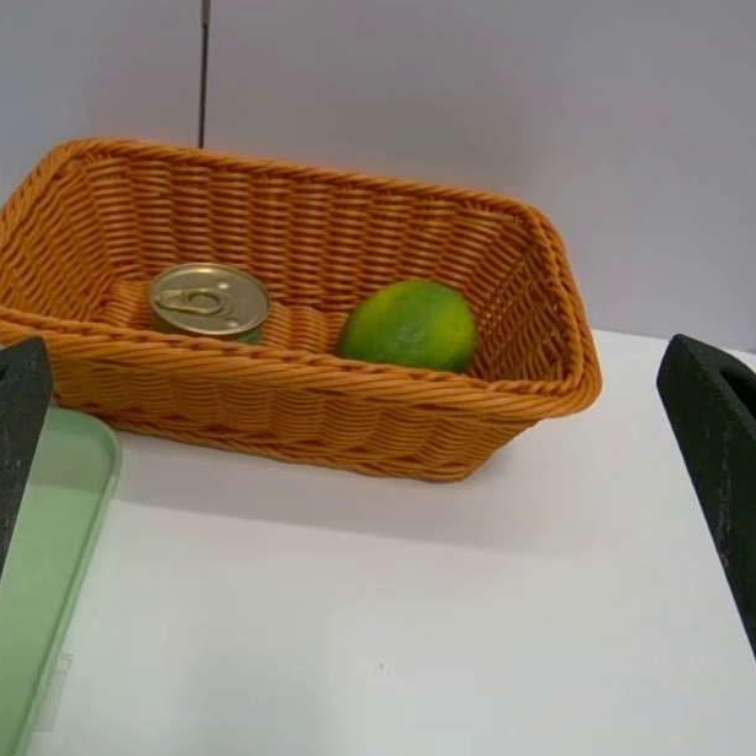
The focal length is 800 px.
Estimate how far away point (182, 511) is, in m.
0.40
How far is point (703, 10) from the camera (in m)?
0.41
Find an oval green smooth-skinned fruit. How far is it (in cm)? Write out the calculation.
Position in the image: (409, 323)
Edges: (352, 315), (476, 331)
Apparent size = √((476 − 352)² + (331 − 315)²) = 125 px
Real size ≈ 6.5 cm
Distance from the camera = focal length × real size ÷ apparent size = 800 × 6.5 ÷ 125 = 41.6 cm
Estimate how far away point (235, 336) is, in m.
0.42
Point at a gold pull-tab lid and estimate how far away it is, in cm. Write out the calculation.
Position in the image: (208, 300)
Edges: (148, 291), (268, 309)
Apparent size = √((268 − 148)² + (309 − 291)²) = 121 px
Real size ≈ 6.6 cm
Distance from the camera = focal length × real size ÷ apparent size = 800 × 6.6 ÷ 121 = 43.6 cm
